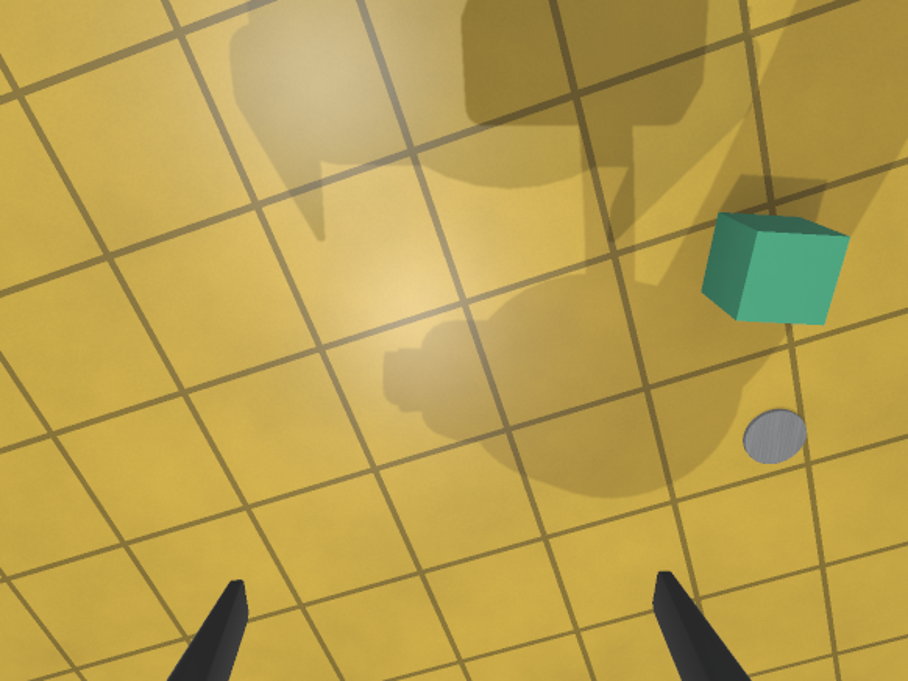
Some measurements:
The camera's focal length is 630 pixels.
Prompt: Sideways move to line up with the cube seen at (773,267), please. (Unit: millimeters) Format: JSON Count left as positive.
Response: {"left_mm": -94}

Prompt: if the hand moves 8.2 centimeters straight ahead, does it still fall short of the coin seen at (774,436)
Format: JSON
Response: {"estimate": true}

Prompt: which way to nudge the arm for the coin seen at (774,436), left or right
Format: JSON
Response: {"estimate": "right"}

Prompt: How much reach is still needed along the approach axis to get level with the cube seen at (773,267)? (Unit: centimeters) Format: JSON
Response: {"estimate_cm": 8.1}

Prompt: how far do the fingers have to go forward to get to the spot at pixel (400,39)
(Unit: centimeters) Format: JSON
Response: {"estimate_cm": 11.1}

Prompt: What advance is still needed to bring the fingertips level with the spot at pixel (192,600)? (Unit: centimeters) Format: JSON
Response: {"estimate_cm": 10.7}

